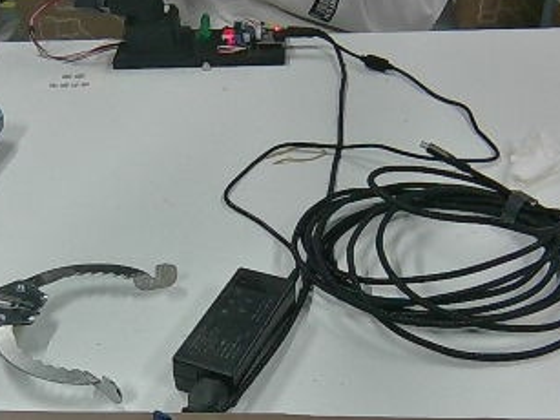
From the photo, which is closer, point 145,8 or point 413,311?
point 413,311

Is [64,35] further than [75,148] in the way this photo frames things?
Yes

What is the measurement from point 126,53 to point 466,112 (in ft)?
1.26

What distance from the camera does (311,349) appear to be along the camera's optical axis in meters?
0.58

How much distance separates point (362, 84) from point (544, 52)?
215 mm

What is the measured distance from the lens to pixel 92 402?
0.54 metres

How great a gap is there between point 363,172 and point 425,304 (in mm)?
207

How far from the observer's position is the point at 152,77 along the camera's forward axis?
3.142ft

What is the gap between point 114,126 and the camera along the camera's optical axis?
2.835ft

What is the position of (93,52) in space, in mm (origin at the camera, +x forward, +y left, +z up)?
(1021, 222, 188)

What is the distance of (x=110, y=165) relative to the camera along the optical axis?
0.80 meters

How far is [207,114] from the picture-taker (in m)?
0.88

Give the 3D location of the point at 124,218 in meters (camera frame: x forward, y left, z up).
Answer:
(0.723, 0.133, -0.007)

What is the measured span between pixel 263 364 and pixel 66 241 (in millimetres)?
228

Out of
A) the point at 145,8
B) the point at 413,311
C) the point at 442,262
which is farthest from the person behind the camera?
the point at 145,8

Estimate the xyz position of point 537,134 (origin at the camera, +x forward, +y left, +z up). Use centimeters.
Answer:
(81.8, -23.6, 6.8)

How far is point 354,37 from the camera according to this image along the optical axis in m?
1.03

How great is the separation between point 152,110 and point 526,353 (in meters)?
0.48

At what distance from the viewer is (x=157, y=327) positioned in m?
0.60

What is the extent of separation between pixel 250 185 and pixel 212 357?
10.15 inches

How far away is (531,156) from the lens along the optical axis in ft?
2.58

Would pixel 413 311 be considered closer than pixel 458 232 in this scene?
Yes

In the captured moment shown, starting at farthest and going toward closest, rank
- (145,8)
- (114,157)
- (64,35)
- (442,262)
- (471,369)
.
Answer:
1. (64,35)
2. (145,8)
3. (114,157)
4. (442,262)
5. (471,369)
